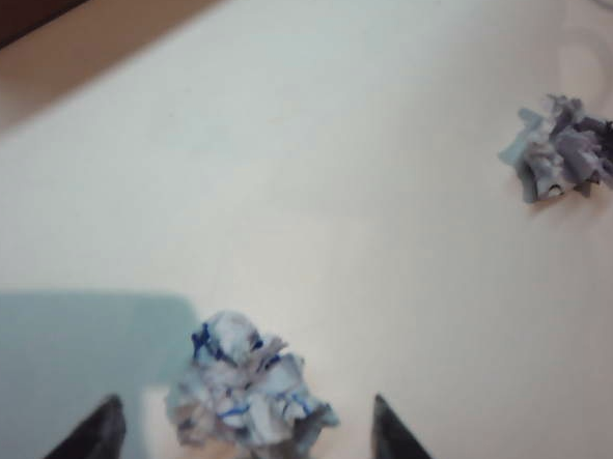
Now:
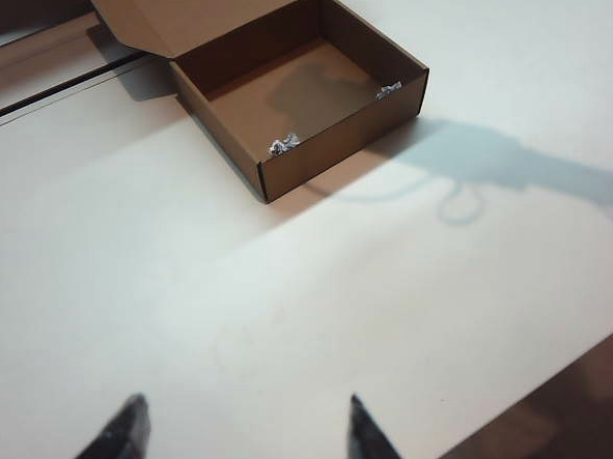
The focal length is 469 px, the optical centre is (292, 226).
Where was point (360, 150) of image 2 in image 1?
out of view
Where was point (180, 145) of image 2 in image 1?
out of view
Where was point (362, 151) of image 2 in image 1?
out of view
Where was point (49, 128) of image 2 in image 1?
out of view
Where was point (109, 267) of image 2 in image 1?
out of view
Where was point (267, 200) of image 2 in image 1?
out of view
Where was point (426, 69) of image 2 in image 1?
out of view
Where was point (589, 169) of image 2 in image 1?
out of view
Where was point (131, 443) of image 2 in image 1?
on the gripper
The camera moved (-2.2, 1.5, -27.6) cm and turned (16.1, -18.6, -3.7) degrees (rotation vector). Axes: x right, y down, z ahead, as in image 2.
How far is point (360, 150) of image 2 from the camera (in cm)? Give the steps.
In image 1: out of view, so can't triangulate
Depth by eye ≈ 50.5 cm
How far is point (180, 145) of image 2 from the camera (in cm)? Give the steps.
In image 1: out of view, so can't triangulate
Depth by eye ≈ 52.8 cm
